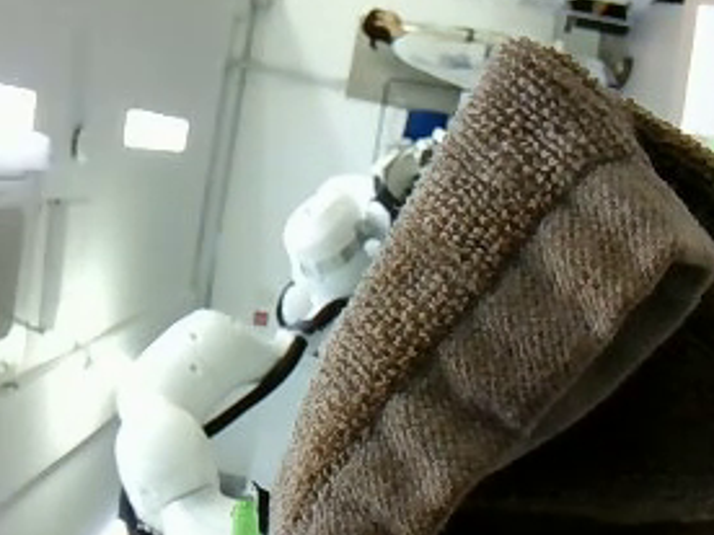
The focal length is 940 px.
Could you estimate how far the point at 156,71 is from the camera?
(A) 6.88 m
(B) 4.27 m
(C) 2.65 m
-> B
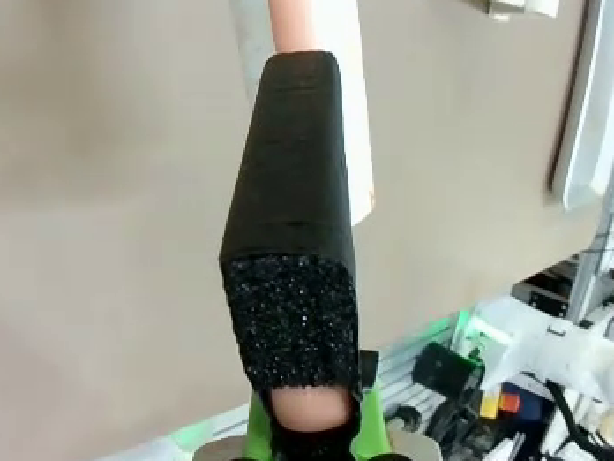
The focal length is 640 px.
Could you estimate how far the point at 212,347 is from the camera?
(A) 0.29 m
(B) 0.43 m
-> B
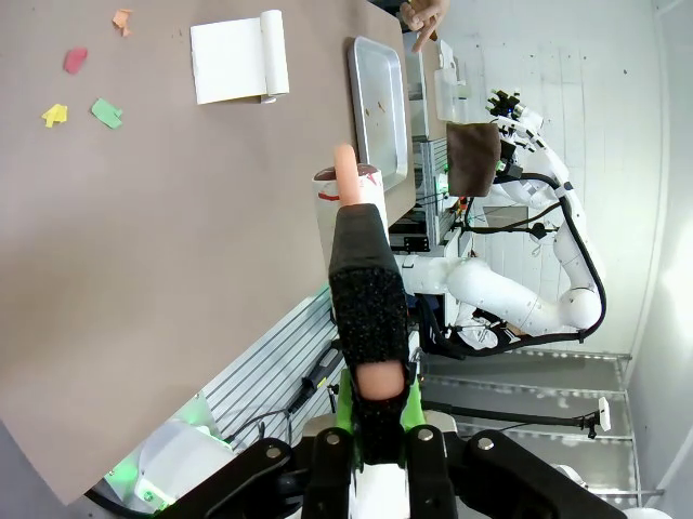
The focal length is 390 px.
Could you estimate how far the point at 379,404 is from the camera?
(A) 0.11 m
(B) 0.07 m
-> A
